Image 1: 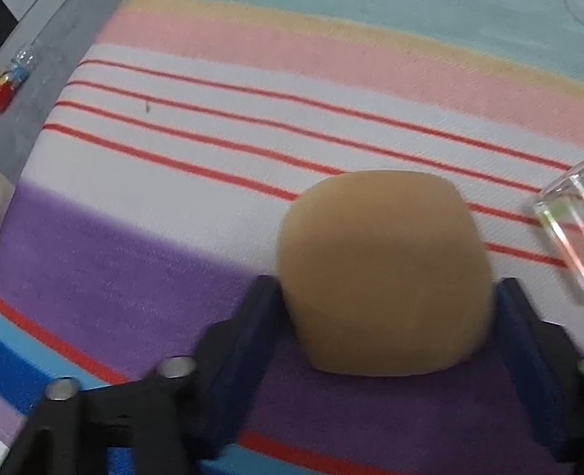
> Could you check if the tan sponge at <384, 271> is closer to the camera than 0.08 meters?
No.
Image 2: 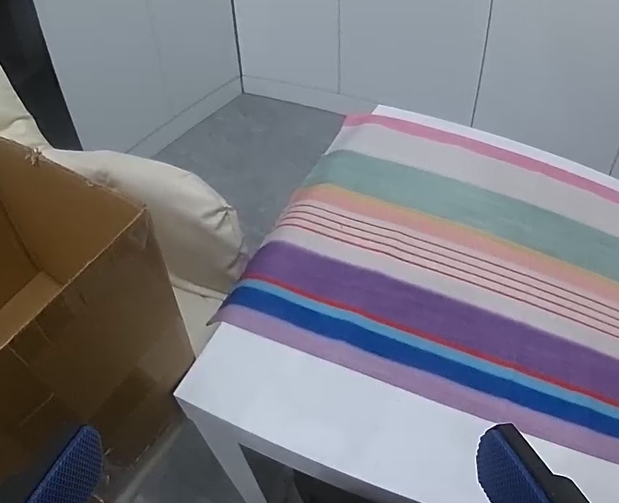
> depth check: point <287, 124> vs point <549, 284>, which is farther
Point <287, 124>.
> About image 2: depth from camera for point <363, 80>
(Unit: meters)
1.437 meters.
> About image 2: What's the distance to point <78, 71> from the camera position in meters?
1.041 meters.
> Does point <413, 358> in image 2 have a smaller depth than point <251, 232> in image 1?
No.
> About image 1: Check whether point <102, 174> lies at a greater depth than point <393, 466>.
Yes.
